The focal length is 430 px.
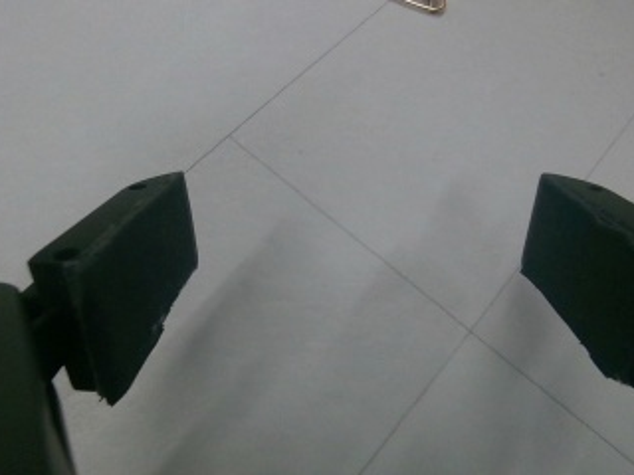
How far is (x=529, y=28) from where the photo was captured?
0.494ft

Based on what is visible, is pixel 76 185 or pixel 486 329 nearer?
pixel 486 329

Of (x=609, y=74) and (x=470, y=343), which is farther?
(x=609, y=74)

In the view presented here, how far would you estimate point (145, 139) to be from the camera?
14.0 cm

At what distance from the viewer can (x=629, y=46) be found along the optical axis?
0.14m

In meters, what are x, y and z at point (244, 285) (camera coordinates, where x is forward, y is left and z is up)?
(0.119, 0.020, -0.013)

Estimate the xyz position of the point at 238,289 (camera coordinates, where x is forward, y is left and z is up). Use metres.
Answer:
(0.118, 0.021, -0.014)

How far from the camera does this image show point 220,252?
123mm

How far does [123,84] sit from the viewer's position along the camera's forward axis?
149 mm

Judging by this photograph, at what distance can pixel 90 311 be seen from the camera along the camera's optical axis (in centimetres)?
6.8

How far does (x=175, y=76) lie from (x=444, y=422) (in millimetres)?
137

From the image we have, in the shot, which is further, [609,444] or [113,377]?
[609,444]

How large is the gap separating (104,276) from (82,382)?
0.02 meters

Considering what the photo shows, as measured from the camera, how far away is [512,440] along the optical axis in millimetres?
100

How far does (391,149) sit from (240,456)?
0.10m

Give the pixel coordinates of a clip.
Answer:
(424, 4)

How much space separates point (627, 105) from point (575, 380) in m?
0.09

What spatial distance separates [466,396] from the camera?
105 mm
